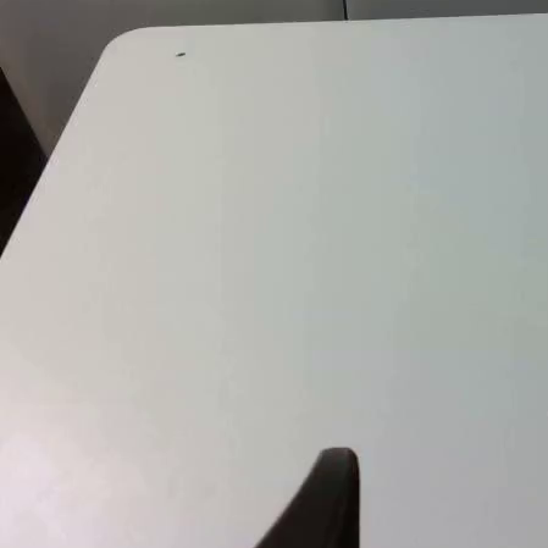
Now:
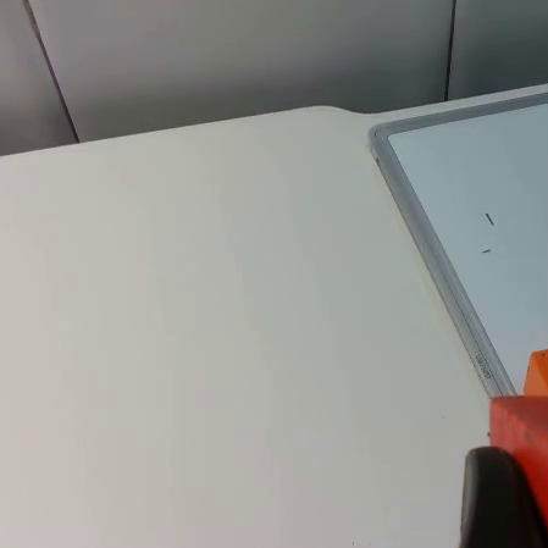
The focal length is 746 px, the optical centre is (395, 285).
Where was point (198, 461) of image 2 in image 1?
[414, 305]
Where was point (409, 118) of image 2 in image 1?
out of view
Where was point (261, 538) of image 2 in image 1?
[464, 385]
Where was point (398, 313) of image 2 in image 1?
out of view
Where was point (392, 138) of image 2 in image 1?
out of view
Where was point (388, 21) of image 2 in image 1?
out of view
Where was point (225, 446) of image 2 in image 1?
[441, 297]
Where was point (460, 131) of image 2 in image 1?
out of view
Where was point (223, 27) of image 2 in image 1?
out of view
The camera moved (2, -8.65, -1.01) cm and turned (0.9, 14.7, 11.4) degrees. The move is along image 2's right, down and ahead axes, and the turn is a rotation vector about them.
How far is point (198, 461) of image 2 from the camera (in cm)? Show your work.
Same point in image 1: (414, 305)
Lens distortion: small
Without the rotation = (414, 305) rotated by (-0.9, -14.7, -11.4) degrees = (226, 333)
Shift in y = 333 - 461 = -128 px
Pixels from centre = 333 - 285 = 48 px
Depth = (focal length * move down - pixels from centre * move ahead) / shift = (746 * (-8.65) - 48 * (-1.01)) / (-128) = (-6452.9 - (-48.48)) / (-128) = -6404.42 / (-128) = 50.0 cm
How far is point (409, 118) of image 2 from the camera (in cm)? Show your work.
Same point in image 1: out of view, so can't triangulate
Depth: about 75.5 cm
